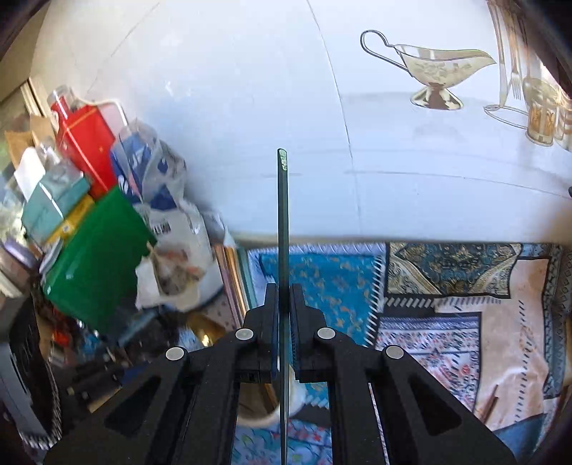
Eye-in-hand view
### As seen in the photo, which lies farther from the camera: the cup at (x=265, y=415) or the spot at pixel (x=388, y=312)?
The spot at pixel (x=388, y=312).

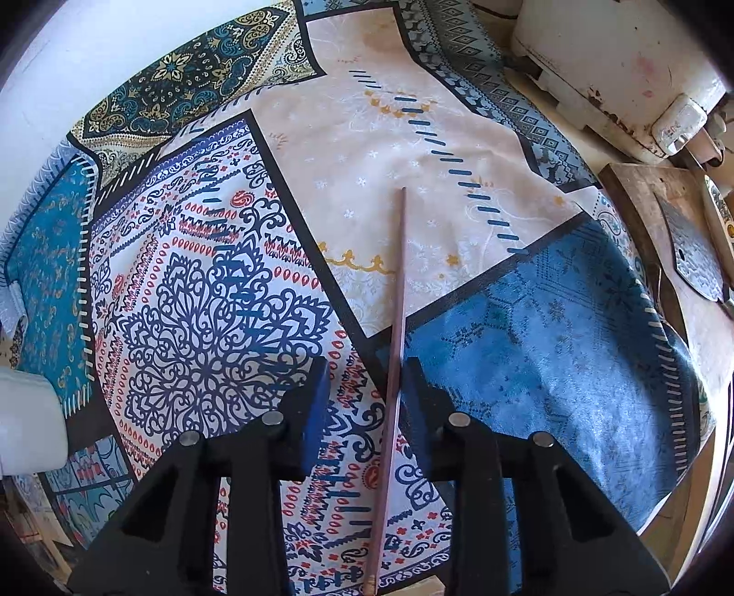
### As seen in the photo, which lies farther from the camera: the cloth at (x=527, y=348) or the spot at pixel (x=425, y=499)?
The cloth at (x=527, y=348).

